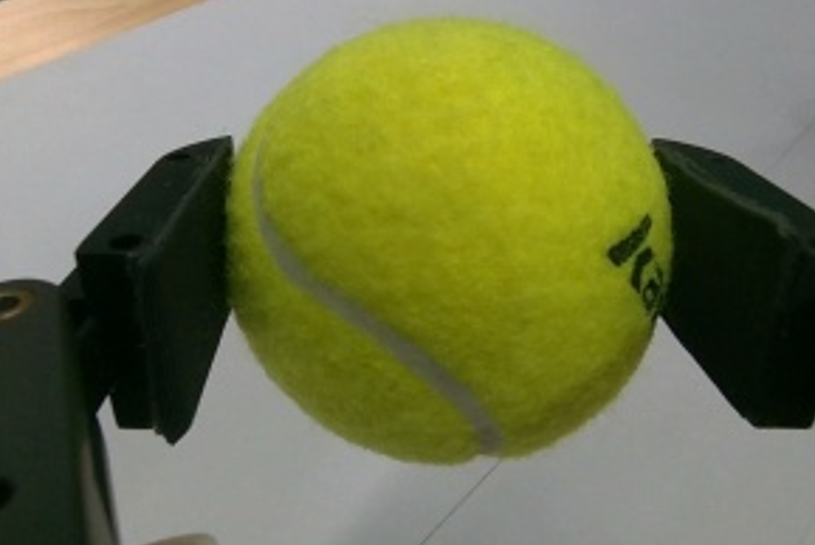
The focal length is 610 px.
Tell me how wide the yellow-green tennis ball is. I need it in millimeters.

~53 mm.

